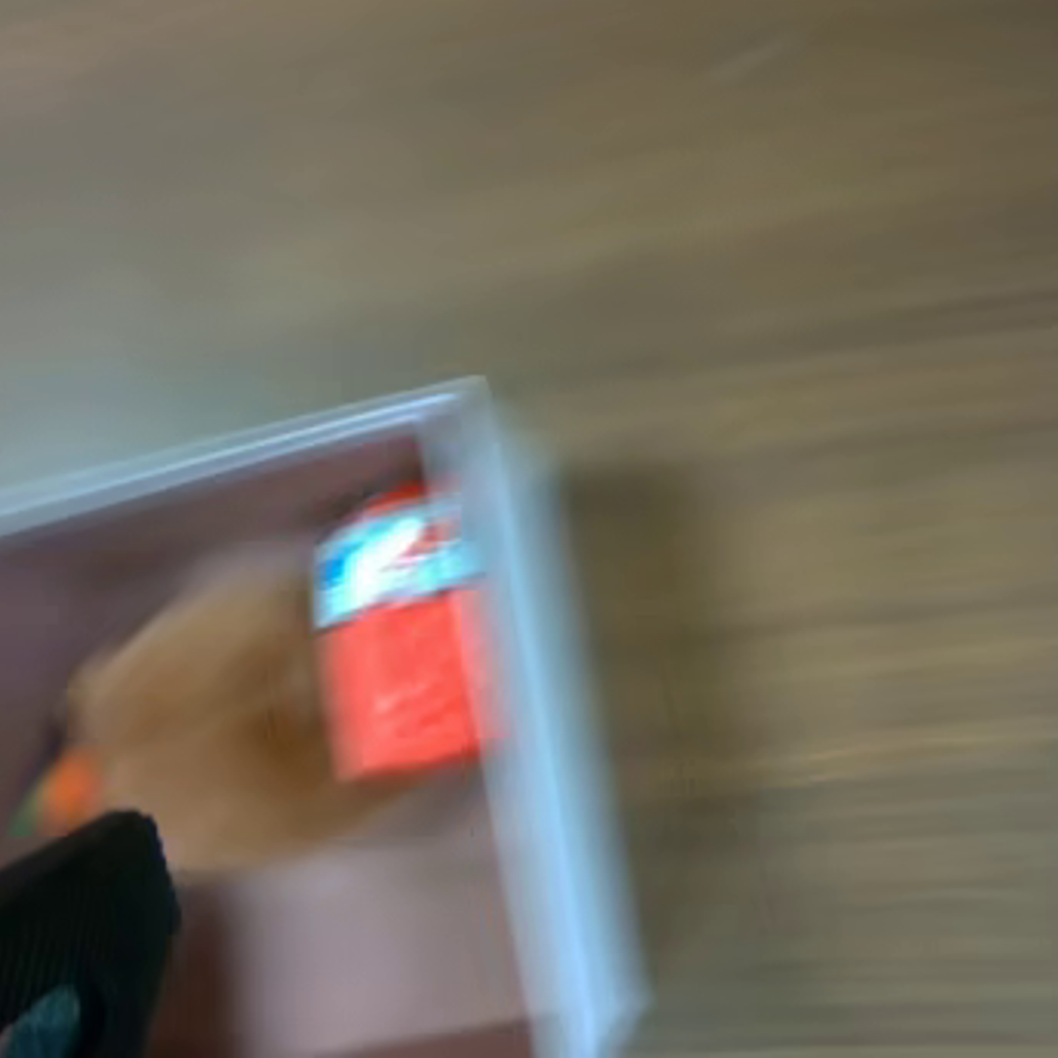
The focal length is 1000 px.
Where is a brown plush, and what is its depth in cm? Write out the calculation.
Pixel: (198, 705)
Opposite edges: (168, 607), (280, 857)
Apparent span = sqrt((280 - 168)**2 + (857 - 607)**2) = 274 px
Real span ~ 8.6 cm
Distance from the camera = focal length * real span / apparent span = 1000 * 8.6 / 274 = 31.4 cm
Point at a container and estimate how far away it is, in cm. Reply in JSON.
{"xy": [435, 939], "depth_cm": 34.9}
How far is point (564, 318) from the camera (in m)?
0.395
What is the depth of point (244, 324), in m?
0.417
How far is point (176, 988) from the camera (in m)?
0.358
